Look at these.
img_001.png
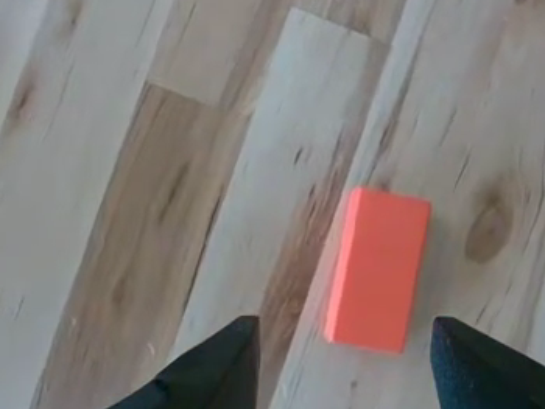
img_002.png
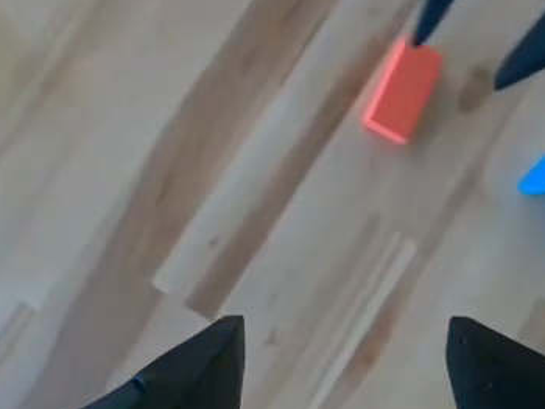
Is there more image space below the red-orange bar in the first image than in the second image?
no

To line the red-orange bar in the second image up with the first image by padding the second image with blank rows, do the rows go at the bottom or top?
top

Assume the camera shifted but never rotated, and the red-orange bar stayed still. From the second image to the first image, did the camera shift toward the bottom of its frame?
no

